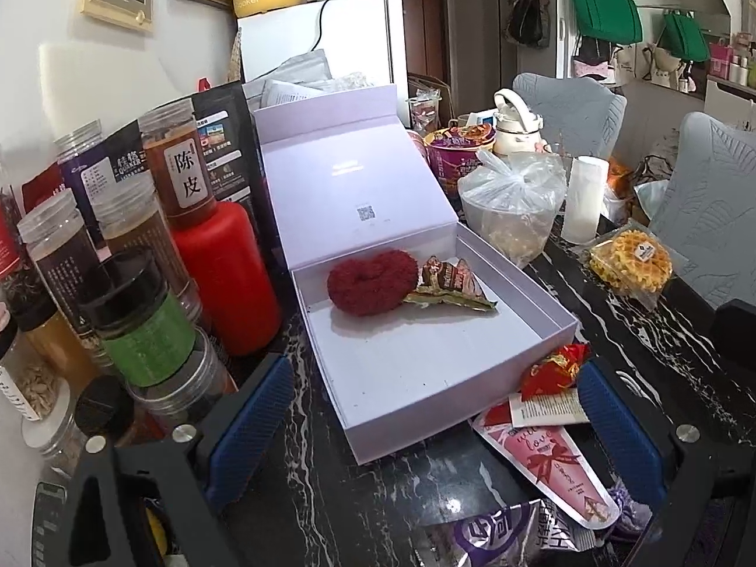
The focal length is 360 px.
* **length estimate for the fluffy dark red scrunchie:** 10.0 centimetres
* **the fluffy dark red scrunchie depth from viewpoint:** 37.7 centimetres
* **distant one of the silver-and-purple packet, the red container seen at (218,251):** the red container
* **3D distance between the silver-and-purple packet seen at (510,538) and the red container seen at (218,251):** 33.4 centimetres
